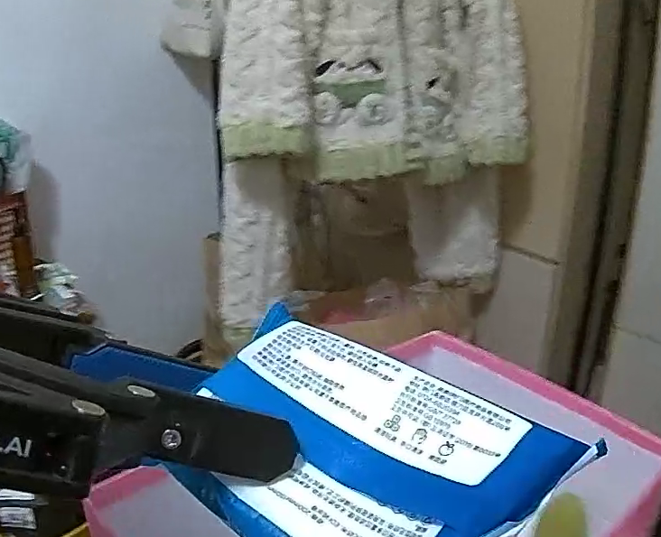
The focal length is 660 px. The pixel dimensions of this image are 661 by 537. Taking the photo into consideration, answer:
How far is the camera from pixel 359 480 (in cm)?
16.7

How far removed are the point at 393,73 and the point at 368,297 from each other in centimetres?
47.9

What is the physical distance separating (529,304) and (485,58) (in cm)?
52.6

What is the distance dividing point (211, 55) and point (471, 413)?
53.01 inches

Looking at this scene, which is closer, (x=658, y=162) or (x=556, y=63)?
(x=658, y=162)

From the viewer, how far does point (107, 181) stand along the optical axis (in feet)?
4.885

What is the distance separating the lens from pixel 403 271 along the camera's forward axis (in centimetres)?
147.4

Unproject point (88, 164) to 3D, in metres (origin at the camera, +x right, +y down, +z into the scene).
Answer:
(-0.540, -0.253, 1.451)

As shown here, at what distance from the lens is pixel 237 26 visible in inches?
36.83

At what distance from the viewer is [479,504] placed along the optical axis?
0.484 feet

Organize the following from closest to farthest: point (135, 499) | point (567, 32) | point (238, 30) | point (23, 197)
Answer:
point (135, 499), point (238, 30), point (567, 32), point (23, 197)

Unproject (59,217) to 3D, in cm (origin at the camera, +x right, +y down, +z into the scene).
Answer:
(-60.7, -13.5, 143.7)

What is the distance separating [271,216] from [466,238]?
17.42 inches

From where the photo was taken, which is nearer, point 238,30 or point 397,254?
point 238,30

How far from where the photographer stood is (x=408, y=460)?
0.544 feet

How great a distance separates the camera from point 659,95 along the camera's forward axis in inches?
37.79

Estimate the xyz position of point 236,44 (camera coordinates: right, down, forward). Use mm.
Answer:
(-136, -331, 940)

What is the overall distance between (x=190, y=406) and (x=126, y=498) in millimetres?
208

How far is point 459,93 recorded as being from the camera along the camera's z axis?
3.761 ft

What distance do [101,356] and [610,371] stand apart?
1098 millimetres

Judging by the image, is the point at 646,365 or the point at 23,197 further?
the point at 23,197

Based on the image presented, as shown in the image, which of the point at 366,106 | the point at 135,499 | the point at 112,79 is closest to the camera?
the point at 135,499

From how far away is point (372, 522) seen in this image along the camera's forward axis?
15.6 centimetres
